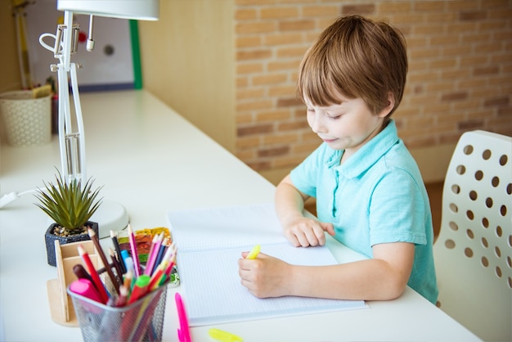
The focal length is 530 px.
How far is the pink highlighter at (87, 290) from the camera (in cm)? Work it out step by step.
Edges: (68, 287), (101, 300)
Actual size parallel to the image plane ≈ 4.2 cm
Apparent size = sqrt((101 - 68)^2 + (300 - 287)^2) = 35 px
Depth = focal length * actual size / apparent size = 530 * 4.2 / 35 = 63.6 cm
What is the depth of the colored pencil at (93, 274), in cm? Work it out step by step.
Edges: (79, 245), (107, 302)
Actual size parallel to the image plane ≈ 7.7 cm
Apparent size = sqrt((107 - 79)^2 + (302 - 245)^2) = 64 px
Depth = focal length * actual size / apparent size = 530 * 7.7 / 64 = 63.8 cm
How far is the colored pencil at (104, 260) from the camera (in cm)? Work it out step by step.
Edges: (89, 227), (119, 291)
Actual size parallel to the image plane ≈ 8.6 cm
Apparent size = sqrt((119 - 89)^2 + (291 - 227)^2) = 71 px
Depth = focal length * actual size / apparent size = 530 * 8.6 / 71 = 64.2 cm
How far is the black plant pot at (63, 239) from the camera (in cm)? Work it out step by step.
Edges: (47, 262), (98, 224)
Actual size parallel to the image plane ≈ 10.6 cm
Apparent size = sqrt((98 - 47)^2 + (262 - 224)^2) = 64 px
Depth = focal length * actual size / apparent size = 530 * 10.6 / 64 = 87.8 cm
